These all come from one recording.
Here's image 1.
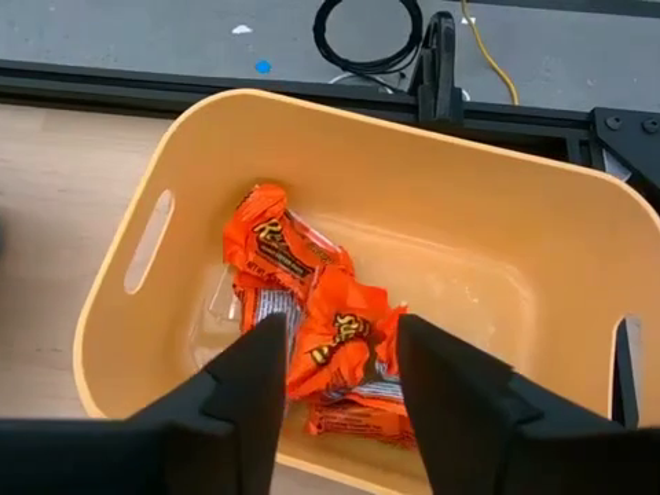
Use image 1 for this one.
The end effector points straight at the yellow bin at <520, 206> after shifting nine centimetres to the right and zero centimetres up.
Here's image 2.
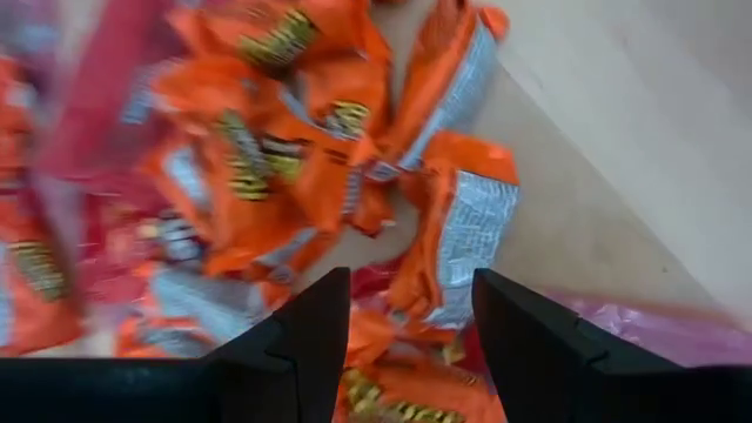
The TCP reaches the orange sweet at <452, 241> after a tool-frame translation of one centimetre to the right, zero centimetres up and two centimetres forward.
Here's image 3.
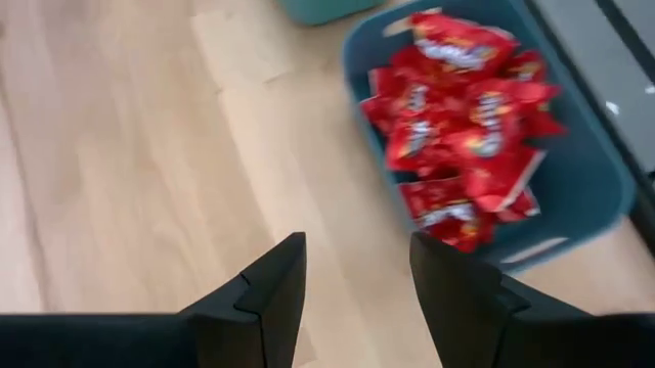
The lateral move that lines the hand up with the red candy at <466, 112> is ten centimetres to the right.
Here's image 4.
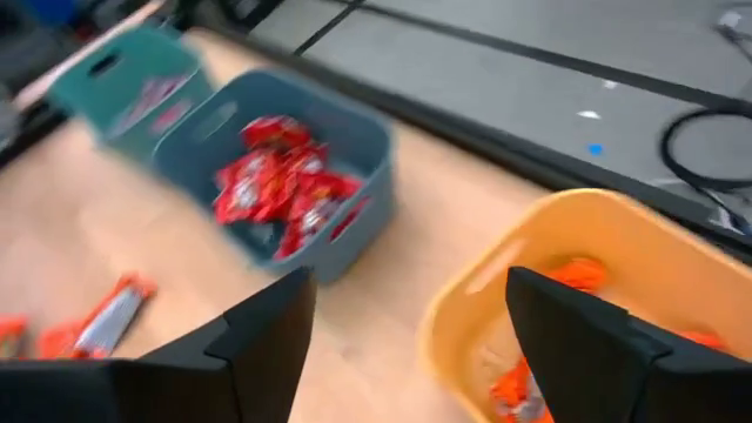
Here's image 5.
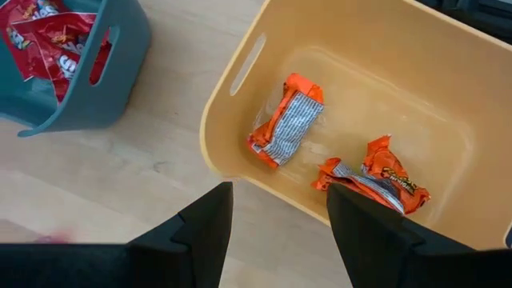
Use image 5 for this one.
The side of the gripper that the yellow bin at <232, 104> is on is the left.
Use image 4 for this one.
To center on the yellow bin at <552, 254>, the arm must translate right.
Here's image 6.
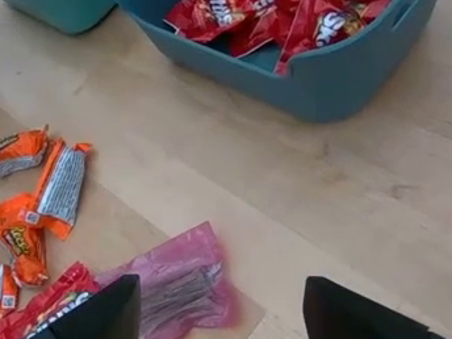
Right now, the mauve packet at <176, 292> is fifteen centimetres from the gripper tips.
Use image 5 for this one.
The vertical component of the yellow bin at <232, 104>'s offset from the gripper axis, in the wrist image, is two centimetres up.
